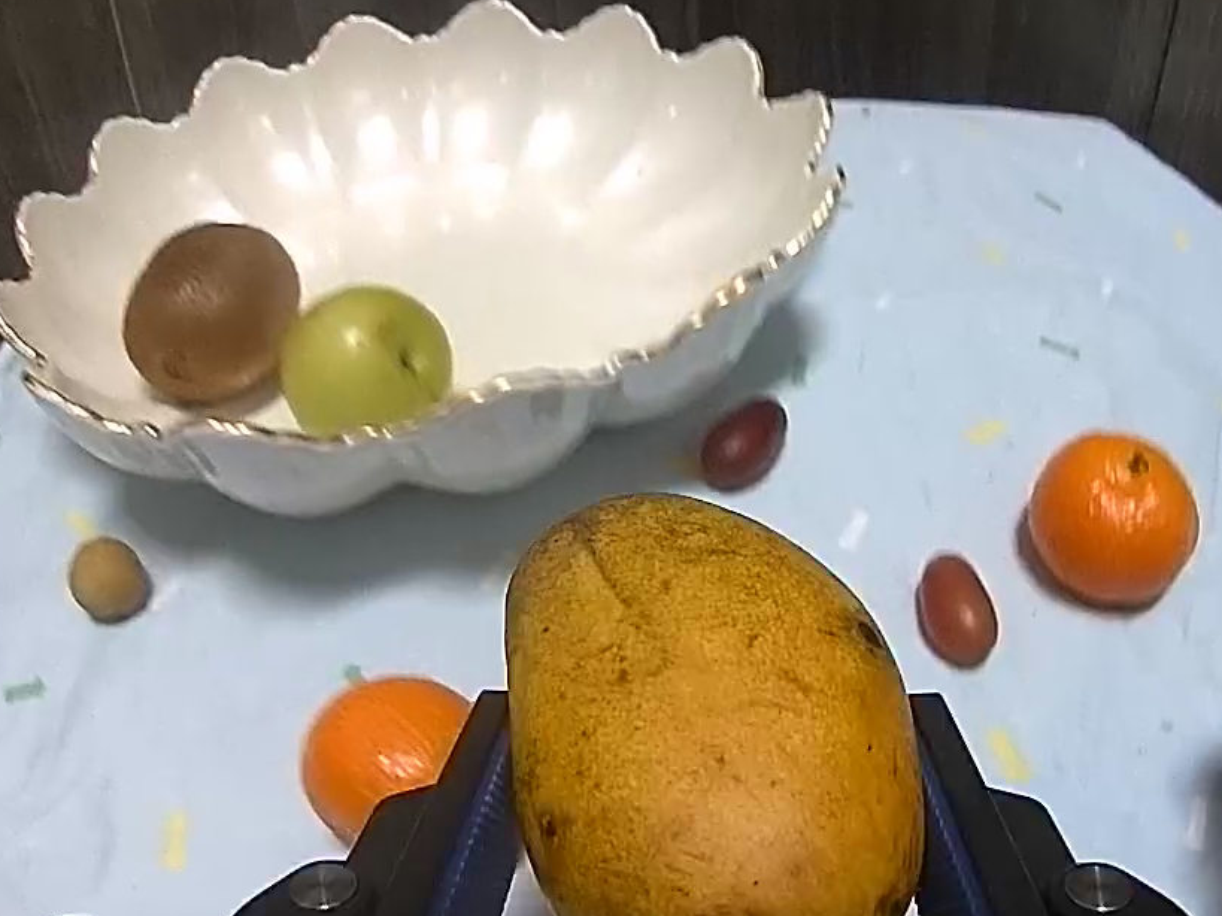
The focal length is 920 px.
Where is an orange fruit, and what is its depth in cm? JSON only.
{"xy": [1112, 519], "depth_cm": 21.1}
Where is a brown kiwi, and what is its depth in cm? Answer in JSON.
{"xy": [209, 311], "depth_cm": 23.8}
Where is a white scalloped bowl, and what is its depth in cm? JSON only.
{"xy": [599, 203], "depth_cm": 35.8}
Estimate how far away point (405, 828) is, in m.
0.086
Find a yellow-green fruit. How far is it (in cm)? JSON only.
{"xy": [715, 755], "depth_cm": 8.8}
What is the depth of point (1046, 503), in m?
0.225
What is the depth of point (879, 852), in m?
0.086
